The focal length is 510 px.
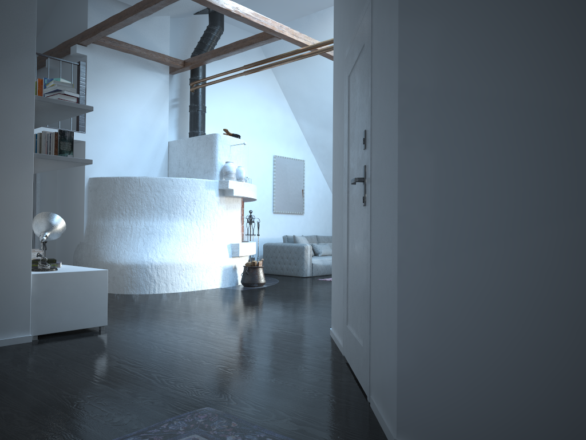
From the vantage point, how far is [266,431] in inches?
84.1

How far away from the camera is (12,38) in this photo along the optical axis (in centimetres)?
373

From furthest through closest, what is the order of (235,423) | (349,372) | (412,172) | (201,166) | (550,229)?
(201,166) → (349,372) → (235,423) → (412,172) → (550,229)

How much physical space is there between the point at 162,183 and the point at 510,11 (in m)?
6.02

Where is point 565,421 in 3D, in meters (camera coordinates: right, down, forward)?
(0.85, 0.63, 1.58)

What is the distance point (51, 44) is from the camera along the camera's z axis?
8167mm

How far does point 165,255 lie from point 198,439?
5.01 meters

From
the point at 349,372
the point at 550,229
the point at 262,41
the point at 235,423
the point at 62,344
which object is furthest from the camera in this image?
the point at 262,41

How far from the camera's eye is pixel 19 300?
12.3 feet

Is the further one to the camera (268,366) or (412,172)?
(268,366)

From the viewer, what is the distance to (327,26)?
916 cm

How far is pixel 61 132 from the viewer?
411 cm

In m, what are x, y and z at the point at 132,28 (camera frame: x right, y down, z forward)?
(-2.50, -2.98, 7.90)

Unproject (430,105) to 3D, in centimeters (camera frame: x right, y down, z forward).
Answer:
(52, -43, 191)

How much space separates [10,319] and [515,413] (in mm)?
3459

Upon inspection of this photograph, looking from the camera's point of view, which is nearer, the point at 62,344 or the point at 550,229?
the point at 550,229

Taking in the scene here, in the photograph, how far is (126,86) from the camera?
308 inches

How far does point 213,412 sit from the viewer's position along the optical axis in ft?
7.67

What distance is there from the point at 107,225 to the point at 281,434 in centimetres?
567

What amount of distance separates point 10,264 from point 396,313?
302 cm

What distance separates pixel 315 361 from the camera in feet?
10.8

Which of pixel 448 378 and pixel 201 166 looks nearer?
pixel 448 378

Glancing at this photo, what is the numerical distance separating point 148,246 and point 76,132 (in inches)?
78.7
